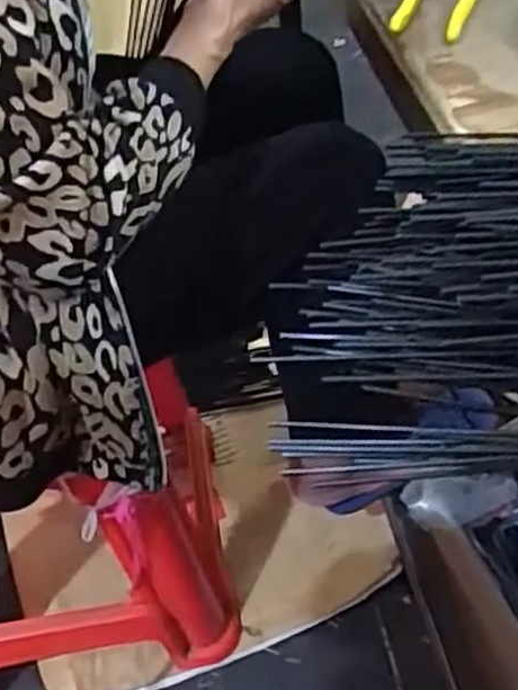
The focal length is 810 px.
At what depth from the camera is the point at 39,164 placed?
0.48 m

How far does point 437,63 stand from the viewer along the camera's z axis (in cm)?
54.0

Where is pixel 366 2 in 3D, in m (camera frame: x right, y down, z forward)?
(0.082, -0.260, 0.616)

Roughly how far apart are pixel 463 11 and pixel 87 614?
74.9 centimetres

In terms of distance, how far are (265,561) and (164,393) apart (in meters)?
0.32

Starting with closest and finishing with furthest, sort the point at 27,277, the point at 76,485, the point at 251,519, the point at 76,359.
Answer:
the point at 27,277, the point at 76,359, the point at 76,485, the point at 251,519

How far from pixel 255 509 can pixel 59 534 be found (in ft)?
0.91

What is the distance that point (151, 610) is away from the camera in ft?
3.05

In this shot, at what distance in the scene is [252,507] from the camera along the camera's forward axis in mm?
1152

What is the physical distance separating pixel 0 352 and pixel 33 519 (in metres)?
0.64

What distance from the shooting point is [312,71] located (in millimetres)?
781

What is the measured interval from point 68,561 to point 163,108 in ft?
2.42

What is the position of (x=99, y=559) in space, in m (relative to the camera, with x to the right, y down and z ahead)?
(-0.218, 0.294, 1.100)

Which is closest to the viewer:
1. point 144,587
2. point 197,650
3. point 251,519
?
point 144,587

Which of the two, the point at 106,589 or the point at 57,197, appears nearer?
the point at 57,197

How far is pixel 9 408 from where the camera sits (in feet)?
1.99

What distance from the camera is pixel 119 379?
2.044ft

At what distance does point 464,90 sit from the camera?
0.51m

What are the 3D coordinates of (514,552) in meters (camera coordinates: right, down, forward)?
(0.281, 0.228, 0.877)

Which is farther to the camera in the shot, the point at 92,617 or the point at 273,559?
the point at 273,559

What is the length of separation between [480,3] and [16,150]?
344 millimetres

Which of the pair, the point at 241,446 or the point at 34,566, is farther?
the point at 241,446

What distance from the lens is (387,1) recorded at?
0.59m
